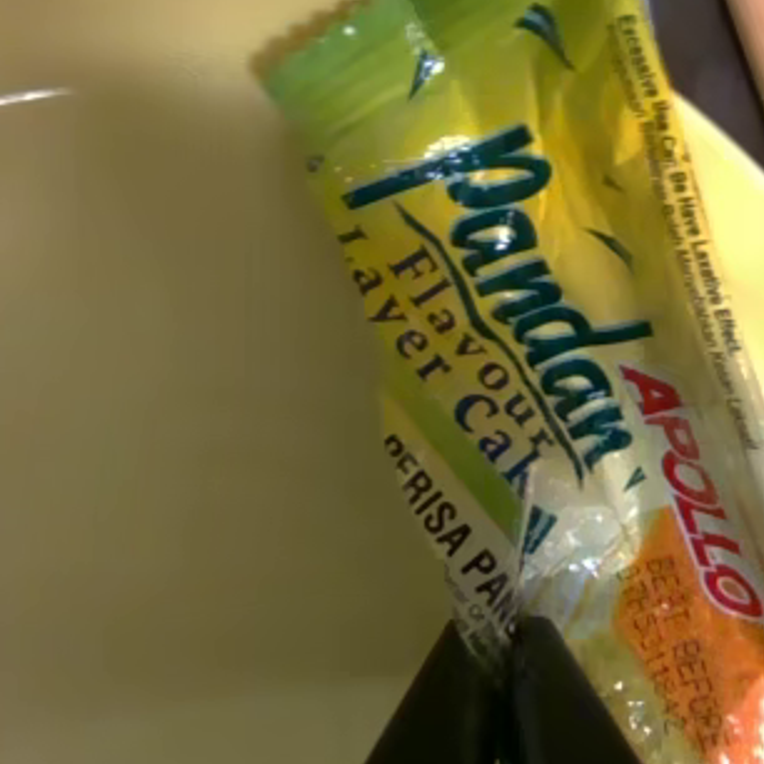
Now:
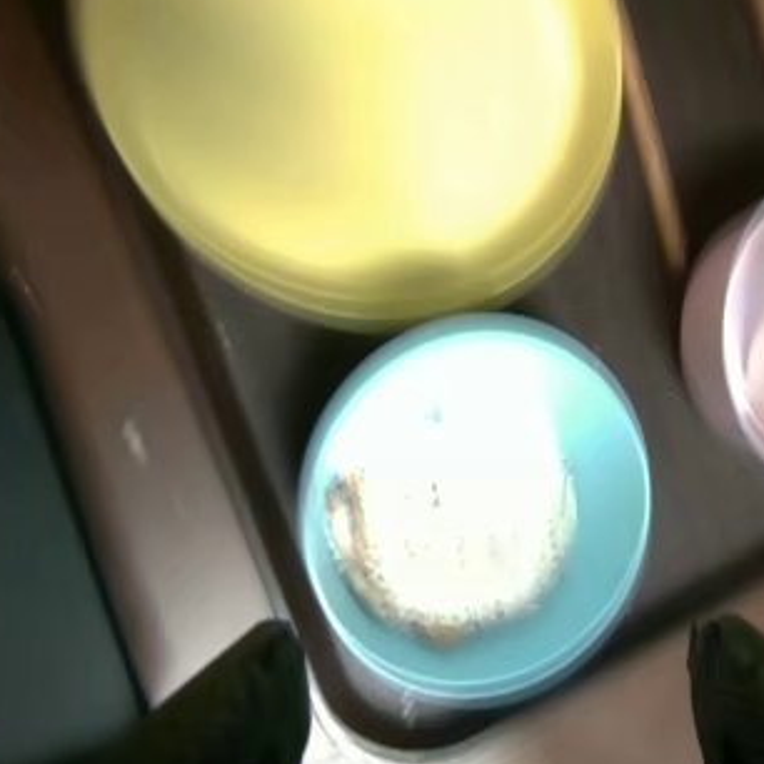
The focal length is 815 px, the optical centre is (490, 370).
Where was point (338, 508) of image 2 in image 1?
out of view
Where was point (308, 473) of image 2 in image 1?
out of view
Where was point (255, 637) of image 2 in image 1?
on the gripper
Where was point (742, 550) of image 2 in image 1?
out of view
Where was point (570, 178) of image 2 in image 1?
out of view
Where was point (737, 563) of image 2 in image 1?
out of view
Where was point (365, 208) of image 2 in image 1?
out of view
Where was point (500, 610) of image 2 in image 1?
out of view
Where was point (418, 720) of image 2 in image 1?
out of view
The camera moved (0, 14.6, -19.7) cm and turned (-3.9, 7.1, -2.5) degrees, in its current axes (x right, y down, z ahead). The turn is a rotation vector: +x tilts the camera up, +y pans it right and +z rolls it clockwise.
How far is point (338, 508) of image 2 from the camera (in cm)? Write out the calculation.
Match in image 1: out of view, so can't triangulate
Estimated depth ~ 28.0 cm
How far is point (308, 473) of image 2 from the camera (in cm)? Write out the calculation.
Match in image 1: out of view, so can't triangulate
Estimated depth ~ 26.6 cm
